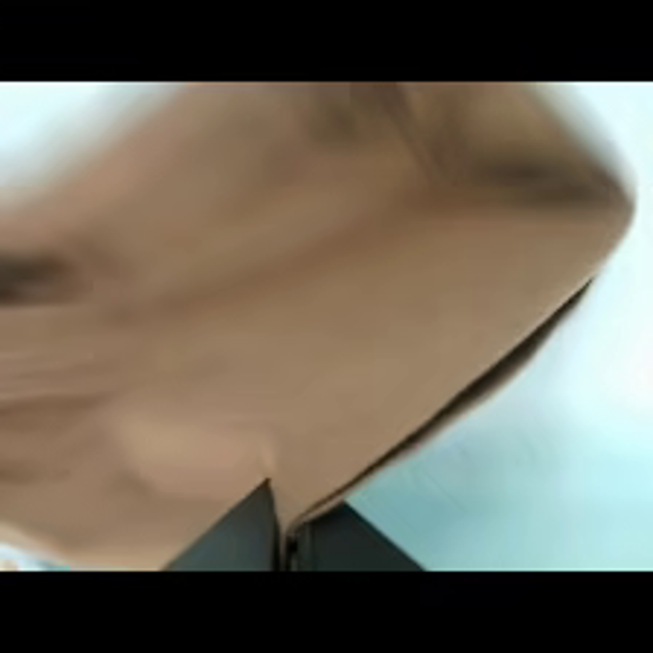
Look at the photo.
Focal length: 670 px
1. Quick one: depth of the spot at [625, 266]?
30.1cm.
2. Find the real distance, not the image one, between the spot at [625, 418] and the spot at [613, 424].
Somewhere around 0.6cm.
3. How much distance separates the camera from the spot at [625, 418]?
Estimated at 31.4cm.
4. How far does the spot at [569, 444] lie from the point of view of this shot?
33.0cm or so.
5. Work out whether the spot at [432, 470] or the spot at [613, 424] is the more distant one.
The spot at [432, 470] is more distant.
